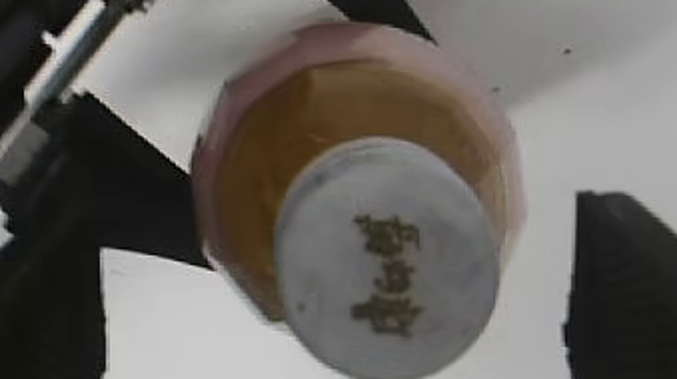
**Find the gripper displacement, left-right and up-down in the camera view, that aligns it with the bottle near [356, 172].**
2 mm right; 6 mm up

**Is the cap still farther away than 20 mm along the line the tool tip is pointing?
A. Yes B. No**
B.

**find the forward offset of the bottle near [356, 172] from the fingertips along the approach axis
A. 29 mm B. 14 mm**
B.

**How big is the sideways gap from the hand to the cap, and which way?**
6 mm right

